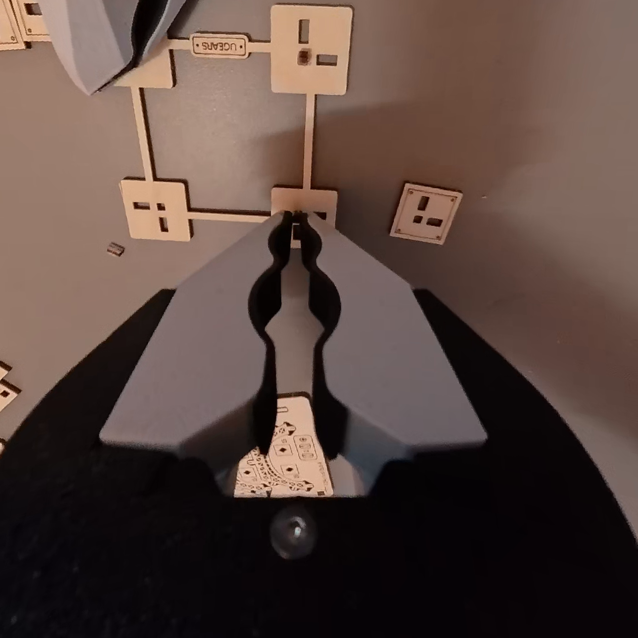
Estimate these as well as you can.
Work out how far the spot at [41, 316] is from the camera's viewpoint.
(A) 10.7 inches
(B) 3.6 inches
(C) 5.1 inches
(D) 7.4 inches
(D) 7.4 inches
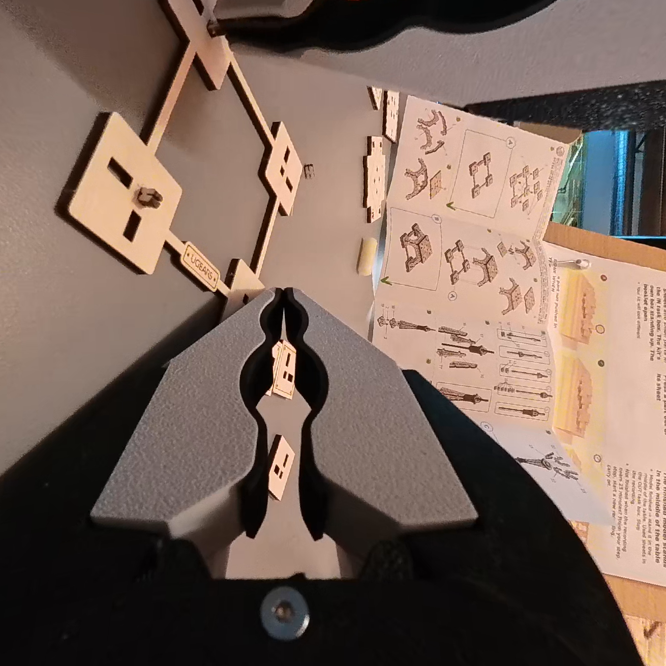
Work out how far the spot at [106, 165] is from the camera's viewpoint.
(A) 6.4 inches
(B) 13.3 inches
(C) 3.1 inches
(C) 3.1 inches
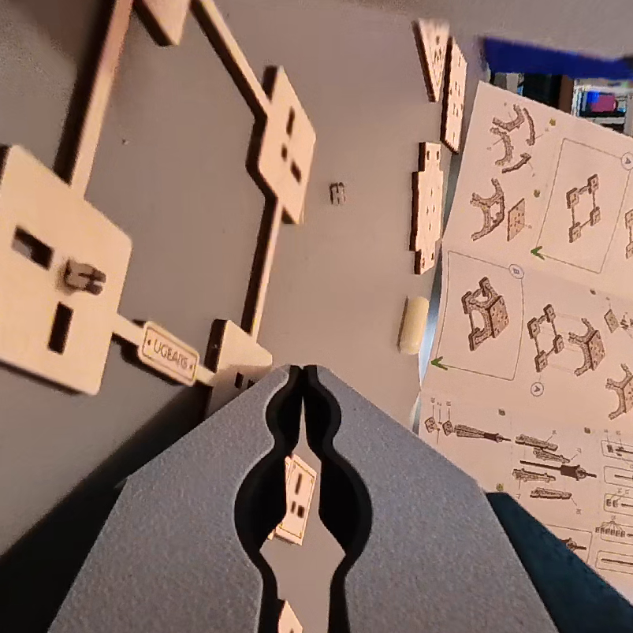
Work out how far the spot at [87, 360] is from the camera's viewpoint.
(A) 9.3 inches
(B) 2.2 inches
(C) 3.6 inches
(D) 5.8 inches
(C) 3.6 inches
